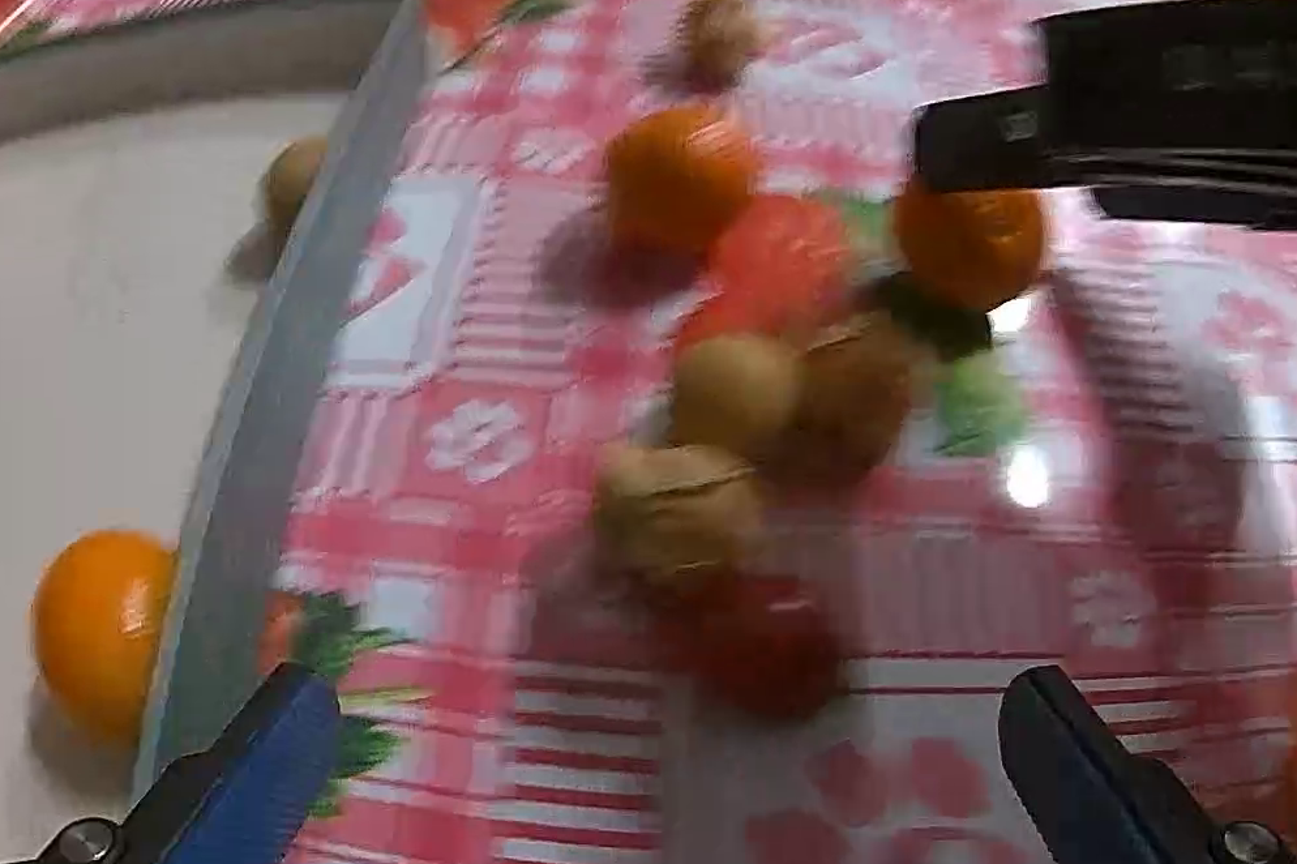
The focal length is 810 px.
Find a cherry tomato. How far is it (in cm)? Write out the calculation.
Location: (760, 640)
Endpoints: (713, 688), (821, 606)
Size in pixels = sqrt((821 - 713)^2 + (688 - 606)^2) = 136 px
Actual size ≈ 2.1 cm
Depth = focal length * actual size / size in pixels = 810 * 2.1 / 136 = 12.5 cm
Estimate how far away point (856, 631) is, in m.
0.14
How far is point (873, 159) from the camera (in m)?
0.21
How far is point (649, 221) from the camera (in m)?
0.17
